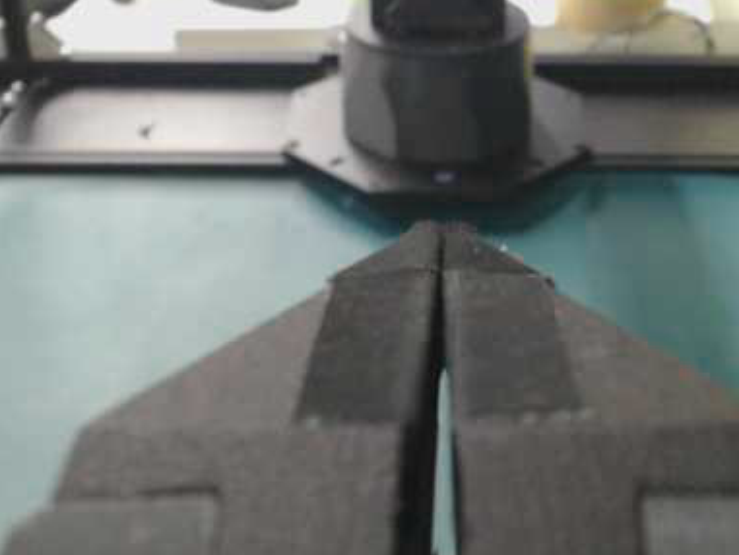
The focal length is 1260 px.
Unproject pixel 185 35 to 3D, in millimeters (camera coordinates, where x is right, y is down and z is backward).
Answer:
(-143, -188, -985)

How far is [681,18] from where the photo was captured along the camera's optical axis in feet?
3.203

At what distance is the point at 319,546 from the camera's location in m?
0.083

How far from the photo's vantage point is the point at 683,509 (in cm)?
7.9

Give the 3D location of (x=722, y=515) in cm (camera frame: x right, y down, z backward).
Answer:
(2.2, 1.5, -7.8)

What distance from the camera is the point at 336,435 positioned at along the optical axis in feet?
0.301

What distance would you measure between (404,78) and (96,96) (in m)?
0.272

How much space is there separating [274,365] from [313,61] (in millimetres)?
756

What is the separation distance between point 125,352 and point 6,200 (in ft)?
0.574

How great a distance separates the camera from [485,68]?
2.143ft

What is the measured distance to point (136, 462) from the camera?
0.285ft

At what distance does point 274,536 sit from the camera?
0.081 meters

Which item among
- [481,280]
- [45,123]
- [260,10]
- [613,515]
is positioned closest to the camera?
[613,515]

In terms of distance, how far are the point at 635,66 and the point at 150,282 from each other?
361mm

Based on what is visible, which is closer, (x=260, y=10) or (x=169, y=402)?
(x=169, y=402)

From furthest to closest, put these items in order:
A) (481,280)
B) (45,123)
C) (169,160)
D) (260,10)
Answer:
(260,10)
(45,123)
(169,160)
(481,280)

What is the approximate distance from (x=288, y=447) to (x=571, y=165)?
2.051 ft

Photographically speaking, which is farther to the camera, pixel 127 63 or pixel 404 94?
pixel 127 63

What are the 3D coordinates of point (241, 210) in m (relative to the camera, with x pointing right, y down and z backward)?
(-0.071, -0.037, -0.703)

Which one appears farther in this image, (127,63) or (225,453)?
(127,63)

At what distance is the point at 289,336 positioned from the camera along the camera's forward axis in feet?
0.370

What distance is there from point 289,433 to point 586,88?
753 mm

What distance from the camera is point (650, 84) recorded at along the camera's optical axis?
0.816m
